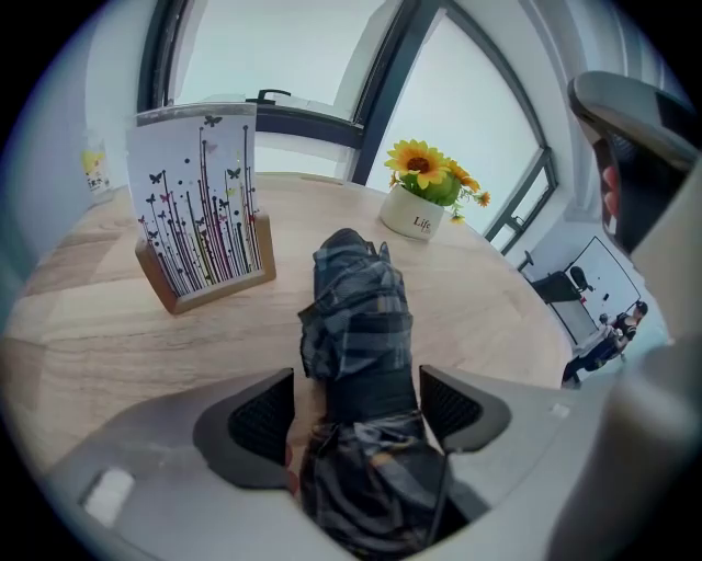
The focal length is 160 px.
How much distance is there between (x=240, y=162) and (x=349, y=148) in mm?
728

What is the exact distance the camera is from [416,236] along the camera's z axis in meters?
0.306

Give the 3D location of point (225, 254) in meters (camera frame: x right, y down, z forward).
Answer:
(-0.102, -0.023, 0.112)

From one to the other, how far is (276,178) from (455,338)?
1.557 feet

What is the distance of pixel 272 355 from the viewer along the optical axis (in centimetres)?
10.6

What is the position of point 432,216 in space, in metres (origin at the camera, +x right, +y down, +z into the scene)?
(0.148, -0.126, 0.282)

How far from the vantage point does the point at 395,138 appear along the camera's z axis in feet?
2.050

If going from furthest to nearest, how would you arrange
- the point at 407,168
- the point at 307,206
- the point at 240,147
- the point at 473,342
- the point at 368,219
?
1. the point at 368,219
2. the point at 307,206
3. the point at 407,168
4. the point at 473,342
5. the point at 240,147

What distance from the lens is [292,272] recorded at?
16.4 centimetres

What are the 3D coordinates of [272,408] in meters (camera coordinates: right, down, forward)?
(-0.049, 0.076, 0.081)

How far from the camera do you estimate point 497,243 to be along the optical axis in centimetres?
167.6

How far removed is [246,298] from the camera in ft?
0.421

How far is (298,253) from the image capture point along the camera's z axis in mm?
186

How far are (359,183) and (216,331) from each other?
2.549 feet

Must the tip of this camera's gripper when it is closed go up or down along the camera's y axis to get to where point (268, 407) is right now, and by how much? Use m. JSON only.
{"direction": "down", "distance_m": 0.019}

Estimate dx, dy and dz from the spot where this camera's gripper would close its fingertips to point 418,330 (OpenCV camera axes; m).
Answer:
(0.058, -0.005, 0.050)

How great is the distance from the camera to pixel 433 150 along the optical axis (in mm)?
201

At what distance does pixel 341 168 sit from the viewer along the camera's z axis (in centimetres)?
67.9

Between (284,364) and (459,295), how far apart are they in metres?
0.245

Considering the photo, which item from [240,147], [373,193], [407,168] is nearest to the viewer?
[240,147]

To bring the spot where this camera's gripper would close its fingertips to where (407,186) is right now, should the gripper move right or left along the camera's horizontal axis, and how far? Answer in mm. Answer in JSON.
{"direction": "right", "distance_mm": 87}

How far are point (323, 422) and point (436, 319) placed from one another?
154 millimetres

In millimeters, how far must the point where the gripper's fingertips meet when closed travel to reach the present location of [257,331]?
83

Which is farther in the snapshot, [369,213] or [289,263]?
[369,213]

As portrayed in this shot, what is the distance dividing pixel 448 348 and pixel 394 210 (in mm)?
249

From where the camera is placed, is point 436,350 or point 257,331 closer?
point 257,331

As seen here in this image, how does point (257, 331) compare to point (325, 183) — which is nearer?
point (257, 331)
